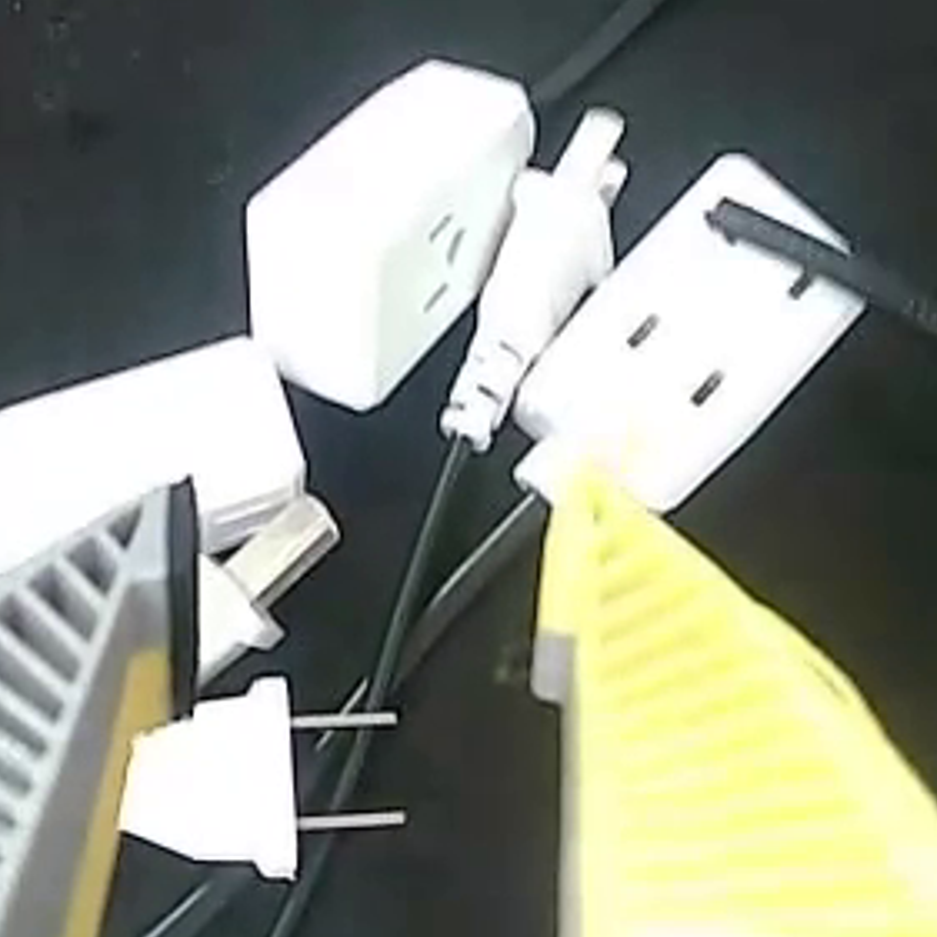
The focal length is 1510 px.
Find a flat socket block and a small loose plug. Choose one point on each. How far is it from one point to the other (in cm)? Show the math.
Flat socket block: at (691, 331), depth ≈ 21.6 cm
Small loose plug: at (208, 788), depth ≈ 19.1 cm
Offset across the image ≈ 8.9 cm
Depth offset = 21.6 - 19.1 = 2.5 cm
Straight-line distance = sqrt(offset across the image^2 + depth offset^2) = sqrt(8.9^2 + 2.5^2) = 9.2 cm
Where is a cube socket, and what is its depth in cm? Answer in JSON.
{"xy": [385, 221], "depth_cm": 20.0}
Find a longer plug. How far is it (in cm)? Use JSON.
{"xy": [95, 468], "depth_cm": 19.3}
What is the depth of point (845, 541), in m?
0.23
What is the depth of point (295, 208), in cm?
20.0
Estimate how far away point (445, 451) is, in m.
0.23
